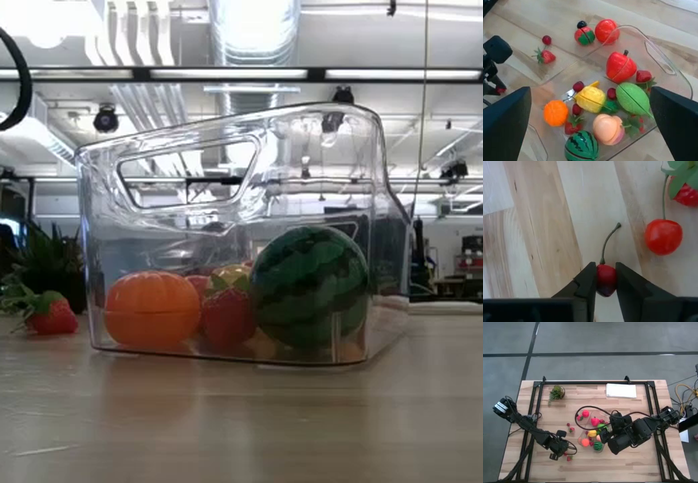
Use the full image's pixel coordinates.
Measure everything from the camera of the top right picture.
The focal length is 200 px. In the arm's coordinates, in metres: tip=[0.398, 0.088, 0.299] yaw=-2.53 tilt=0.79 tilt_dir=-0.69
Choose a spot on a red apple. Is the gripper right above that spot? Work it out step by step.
Red apple: at (621, 67)
Going straight down, the gripper lands at: (623, 128)
Gap right in the image ≈ 0.006 m
Gap up in the image ≈ 0.111 m
Image right, in the arm's axes = (cos(yaw), sin(yaw)) = (cos(-2.53), sin(-2.53)) = (-0.819, -0.574)
Image up, in the arm's axes = (-sin(yaw), cos(yaw)) = (0.574, -0.819)
Move = gap right · image right + gap up · image up = 0.006 · (-0.819, -0.574) + 0.111 · (0.574, -0.819) = (0.059, -0.094) m
New position = tip + move = (0.398, 0.088) + (0.059, -0.094) = (0.457, -0.006) m
Distance to move = √(0.059² + (-0.094)²) = 0.111 m
Lined up (within 0.02 m)? 0.111 ≥ 0.02, so no
